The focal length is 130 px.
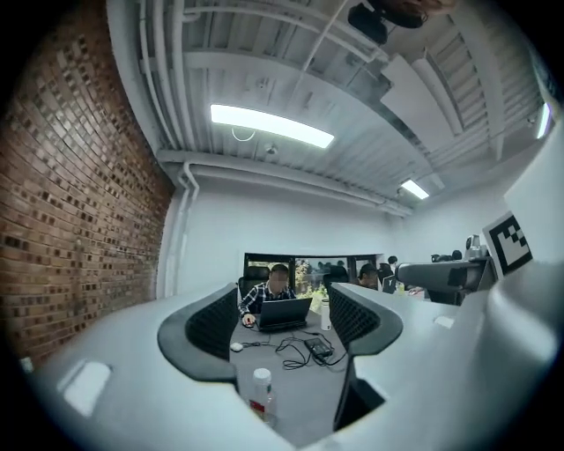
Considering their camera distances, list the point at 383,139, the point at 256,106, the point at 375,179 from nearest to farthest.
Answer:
the point at 256,106, the point at 383,139, the point at 375,179

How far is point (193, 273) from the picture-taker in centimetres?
163.5

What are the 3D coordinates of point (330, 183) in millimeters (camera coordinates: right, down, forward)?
(736, -601, 2029)

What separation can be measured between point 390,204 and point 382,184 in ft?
1.856

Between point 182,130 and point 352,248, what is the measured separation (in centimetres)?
362.0

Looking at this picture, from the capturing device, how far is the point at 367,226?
10.490 feet

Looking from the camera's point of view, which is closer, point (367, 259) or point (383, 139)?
point (383, 139)

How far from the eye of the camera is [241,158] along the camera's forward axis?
1628 mm

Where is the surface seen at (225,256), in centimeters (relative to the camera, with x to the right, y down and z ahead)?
(-91.4, 54.8, 188.7)

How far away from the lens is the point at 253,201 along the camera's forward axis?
90.84 inches

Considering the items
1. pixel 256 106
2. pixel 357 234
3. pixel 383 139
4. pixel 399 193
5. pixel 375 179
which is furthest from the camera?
pixel 357 234

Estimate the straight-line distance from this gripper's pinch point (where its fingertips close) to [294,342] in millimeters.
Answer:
786

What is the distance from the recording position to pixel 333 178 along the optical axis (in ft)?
8.742

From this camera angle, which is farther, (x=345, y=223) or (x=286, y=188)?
(x=345, y=223)

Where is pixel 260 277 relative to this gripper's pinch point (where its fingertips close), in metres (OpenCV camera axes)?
(-0.334, 0.691, 1.552)

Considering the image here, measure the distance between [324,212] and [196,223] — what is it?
2.449 metres

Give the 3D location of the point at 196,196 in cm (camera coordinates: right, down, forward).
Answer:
(-133.4, -36.2, 175.9)

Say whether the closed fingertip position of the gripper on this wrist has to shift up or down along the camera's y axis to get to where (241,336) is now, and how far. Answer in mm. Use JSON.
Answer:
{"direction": "down", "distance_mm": 627}

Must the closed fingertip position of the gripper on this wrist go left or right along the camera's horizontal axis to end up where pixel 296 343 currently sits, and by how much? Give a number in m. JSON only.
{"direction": "right", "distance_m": 0.055}

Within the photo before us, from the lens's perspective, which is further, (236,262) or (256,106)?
(236,262)

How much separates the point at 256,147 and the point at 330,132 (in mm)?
1261

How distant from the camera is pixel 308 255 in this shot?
7.955 feet

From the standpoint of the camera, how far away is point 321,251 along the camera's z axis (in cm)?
253.3

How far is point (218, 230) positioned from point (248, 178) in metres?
0.934

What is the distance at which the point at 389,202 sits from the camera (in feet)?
8.163

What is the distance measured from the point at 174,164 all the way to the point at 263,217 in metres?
1.596

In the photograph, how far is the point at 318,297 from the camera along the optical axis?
7.702 feet
